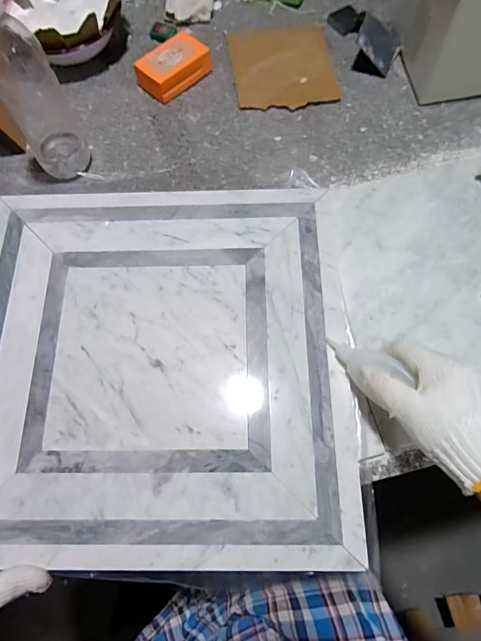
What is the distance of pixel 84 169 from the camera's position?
54.9 centimetres

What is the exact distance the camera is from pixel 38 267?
46.4 cm

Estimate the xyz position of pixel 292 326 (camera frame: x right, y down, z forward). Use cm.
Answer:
(5.4, 0.7, 43.1)

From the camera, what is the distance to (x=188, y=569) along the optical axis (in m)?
0.35

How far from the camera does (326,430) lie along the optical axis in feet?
1.28

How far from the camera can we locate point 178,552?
352 millimetres

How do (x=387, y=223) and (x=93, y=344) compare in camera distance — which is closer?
(x=93, y=344)

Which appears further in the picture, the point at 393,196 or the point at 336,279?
the point at 393,196

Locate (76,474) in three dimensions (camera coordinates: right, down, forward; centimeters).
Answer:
(-15.3, 14.4, 37.8)

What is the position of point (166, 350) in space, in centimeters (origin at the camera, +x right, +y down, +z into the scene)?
(-7.7, 3.1, 42.3)

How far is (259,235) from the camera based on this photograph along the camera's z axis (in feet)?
1.56

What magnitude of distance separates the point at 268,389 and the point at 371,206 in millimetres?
259

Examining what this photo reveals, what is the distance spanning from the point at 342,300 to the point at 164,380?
205 mm

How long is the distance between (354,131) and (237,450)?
0.44 metres

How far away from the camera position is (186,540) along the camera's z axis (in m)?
0.36

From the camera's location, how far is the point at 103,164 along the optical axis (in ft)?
1.82

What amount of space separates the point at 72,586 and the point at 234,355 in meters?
1.01

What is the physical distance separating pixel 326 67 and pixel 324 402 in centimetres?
48.3

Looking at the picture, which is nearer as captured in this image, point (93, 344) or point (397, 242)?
point (93, 344)

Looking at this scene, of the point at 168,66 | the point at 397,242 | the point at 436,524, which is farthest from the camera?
the point at 436,524

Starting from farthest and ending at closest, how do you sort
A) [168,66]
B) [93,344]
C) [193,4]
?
[193,4] → [168,66] → [93,344]

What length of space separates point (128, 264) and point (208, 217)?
0.11m

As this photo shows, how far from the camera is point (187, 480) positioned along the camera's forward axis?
37.5 centimetres
